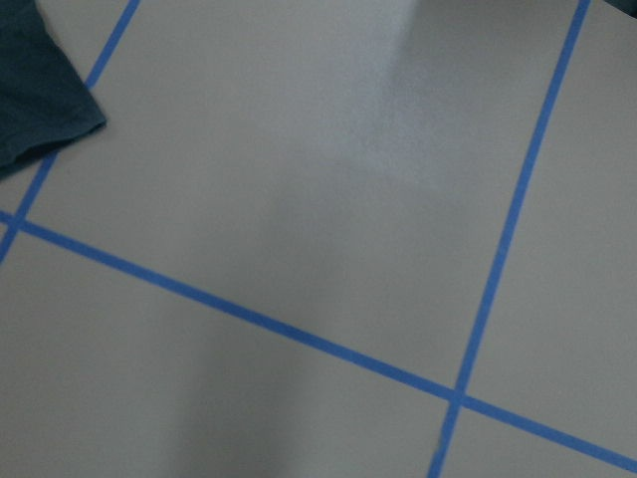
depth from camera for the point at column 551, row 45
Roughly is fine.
Maybe 44 cm.

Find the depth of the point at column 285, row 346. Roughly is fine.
It's about 38 cm away.

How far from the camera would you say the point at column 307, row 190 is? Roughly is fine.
Its depth is about 41 cm.

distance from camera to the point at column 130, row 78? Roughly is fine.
About 42 cm from the camera.

